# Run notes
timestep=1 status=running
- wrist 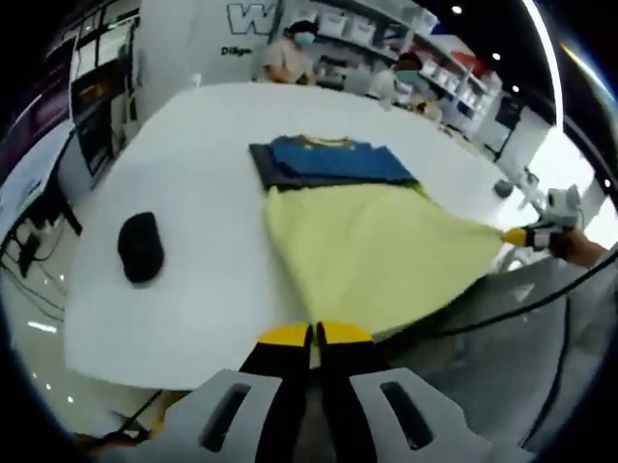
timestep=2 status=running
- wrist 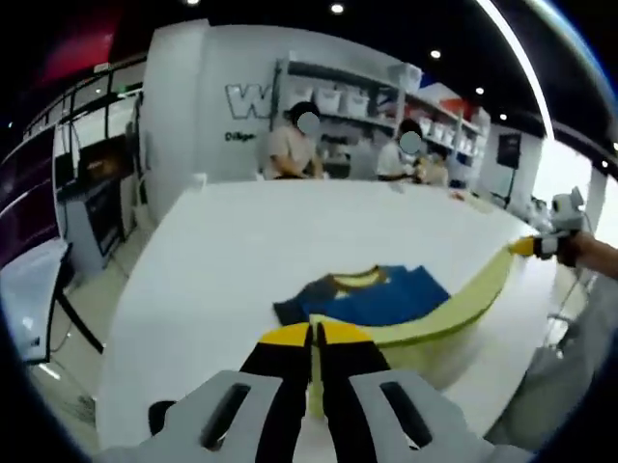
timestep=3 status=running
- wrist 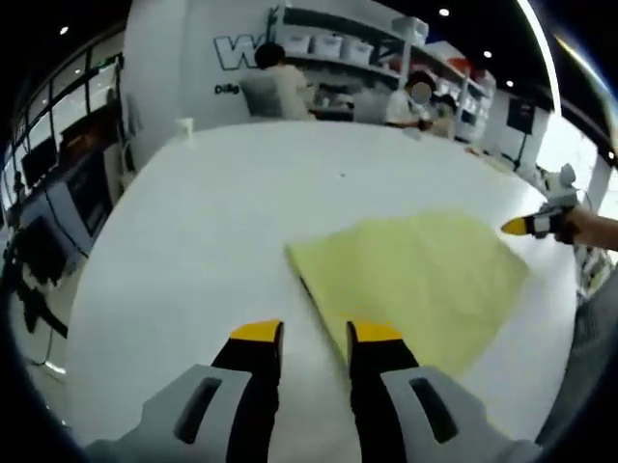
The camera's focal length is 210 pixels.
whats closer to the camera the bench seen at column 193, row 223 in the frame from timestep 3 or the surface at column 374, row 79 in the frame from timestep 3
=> The bench seen at column 193, row 223 in the frame from timestep 3.
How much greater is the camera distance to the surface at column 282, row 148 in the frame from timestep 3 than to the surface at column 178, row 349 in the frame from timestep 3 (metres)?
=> ~0.379 m.
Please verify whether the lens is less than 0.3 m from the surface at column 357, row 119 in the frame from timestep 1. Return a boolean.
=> False
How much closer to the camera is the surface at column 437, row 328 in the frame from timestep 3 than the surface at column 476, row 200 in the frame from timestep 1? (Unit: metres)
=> 0.354 m.
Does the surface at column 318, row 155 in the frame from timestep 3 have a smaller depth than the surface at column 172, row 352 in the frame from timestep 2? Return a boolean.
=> False
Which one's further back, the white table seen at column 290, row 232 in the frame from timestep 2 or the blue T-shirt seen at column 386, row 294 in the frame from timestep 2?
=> The white table.
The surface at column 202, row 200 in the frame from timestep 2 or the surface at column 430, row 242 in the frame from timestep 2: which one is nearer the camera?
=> The surface at column 430, row 242 in the frame from timestep 2.
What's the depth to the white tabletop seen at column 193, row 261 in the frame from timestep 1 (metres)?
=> ~0.215 m.
